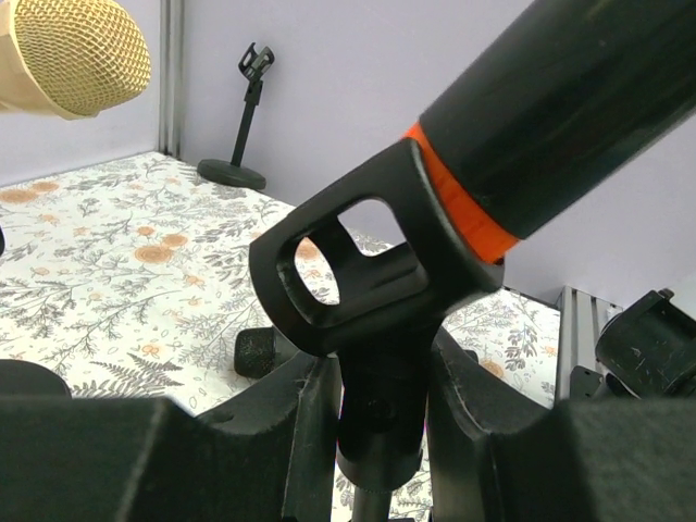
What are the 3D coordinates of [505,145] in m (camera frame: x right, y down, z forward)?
(0.026, -0.019, 0.076)

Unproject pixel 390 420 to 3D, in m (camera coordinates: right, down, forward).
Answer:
(0.010, 0.037, 0.106)

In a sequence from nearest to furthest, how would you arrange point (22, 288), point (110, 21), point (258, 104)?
point (110, 21), point (22, 288), point (258, 104)

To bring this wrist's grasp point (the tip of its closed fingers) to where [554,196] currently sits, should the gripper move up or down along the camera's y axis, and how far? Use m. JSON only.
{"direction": "up", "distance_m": 0.032}

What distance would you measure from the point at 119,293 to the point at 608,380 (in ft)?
1.552

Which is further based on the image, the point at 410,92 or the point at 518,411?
the point at 410,92

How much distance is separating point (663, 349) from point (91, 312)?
0.492 metres

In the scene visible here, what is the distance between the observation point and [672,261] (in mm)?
621

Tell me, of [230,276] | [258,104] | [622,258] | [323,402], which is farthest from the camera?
[258,104]

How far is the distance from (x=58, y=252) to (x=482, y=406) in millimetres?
556

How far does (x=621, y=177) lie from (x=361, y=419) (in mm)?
643

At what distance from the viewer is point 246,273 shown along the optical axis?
55.9 cm

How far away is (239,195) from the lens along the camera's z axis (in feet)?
2.438

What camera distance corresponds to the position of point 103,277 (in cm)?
50.2

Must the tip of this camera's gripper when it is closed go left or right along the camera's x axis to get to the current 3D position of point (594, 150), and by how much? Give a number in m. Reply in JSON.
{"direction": "right", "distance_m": 0.029}

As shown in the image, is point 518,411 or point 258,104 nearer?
point 518,411

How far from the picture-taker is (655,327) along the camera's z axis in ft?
1.131

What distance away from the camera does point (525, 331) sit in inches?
22.35

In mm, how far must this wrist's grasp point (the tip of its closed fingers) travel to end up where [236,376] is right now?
300

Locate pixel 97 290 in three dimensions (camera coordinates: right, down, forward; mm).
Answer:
(-246, 30, 484)

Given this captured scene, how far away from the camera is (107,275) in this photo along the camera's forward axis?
0.507 metres

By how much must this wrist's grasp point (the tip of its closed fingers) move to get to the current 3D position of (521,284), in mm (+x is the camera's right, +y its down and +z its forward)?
(265, 17, 574)

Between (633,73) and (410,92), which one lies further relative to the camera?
(410,92)

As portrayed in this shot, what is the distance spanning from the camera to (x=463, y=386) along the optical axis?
8.7cm

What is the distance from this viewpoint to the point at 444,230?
8.1 centimetres

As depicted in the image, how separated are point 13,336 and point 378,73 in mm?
551

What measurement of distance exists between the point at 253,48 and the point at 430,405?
77.2 centimetres
